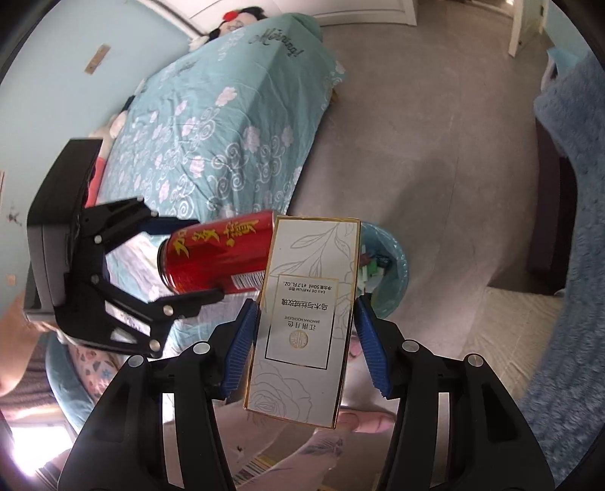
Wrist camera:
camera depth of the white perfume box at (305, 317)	11.2 cm.
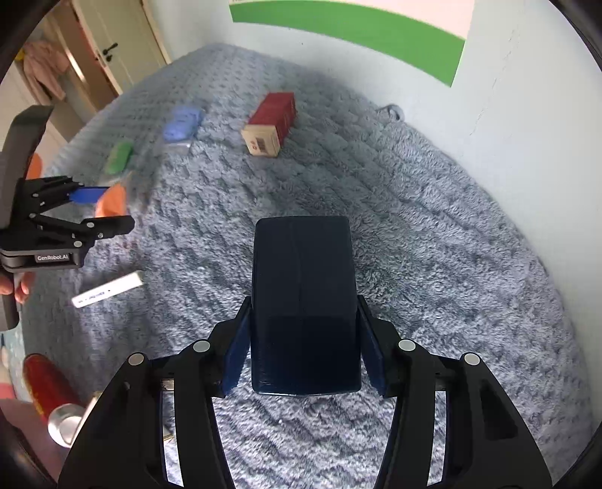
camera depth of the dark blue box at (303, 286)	10.8 cm.
